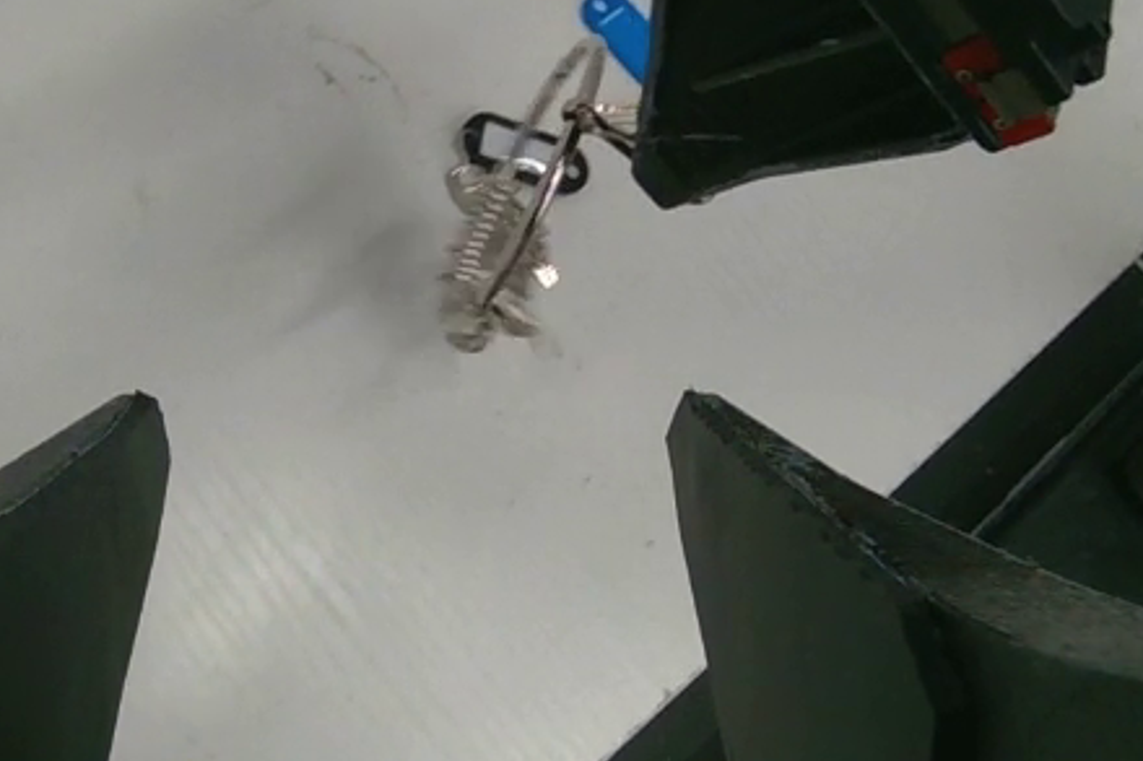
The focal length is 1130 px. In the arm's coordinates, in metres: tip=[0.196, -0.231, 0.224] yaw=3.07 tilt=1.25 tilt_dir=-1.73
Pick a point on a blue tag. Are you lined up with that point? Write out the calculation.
Blue tag: at (616, 22)
Where the gripper would land if lowered vertically: (263, 576)
Offset right in the picture ≈ 0.120 m
Offset up in the picture ≈ 0.207 m
Picture right, in the arm's axes = (cos(yaw), sin(yaw)) = (cos(3.07), sin(3.07)) = (-0.997, 0.072)
Picture up, in the arm's axes = (-sin(yaw), cos(yaw)) = (-0.072, -0.997)
Move = offset right × picture right + offset up × picture up = 0.120 × (-0.997, 0.072) + 0.207 × (-0.072, -0.997) = (-0.135, -0.198) m
Goal = tip + move = (0.196, -0.231) + (-0.135, -0.198) = (0.061, -0.429) m
Length of the move = √((-0.135)² + (-0.198)²) = 0.240 m
Lined up (within 0.02 m)? 0.240 ≥ 0.02, so no
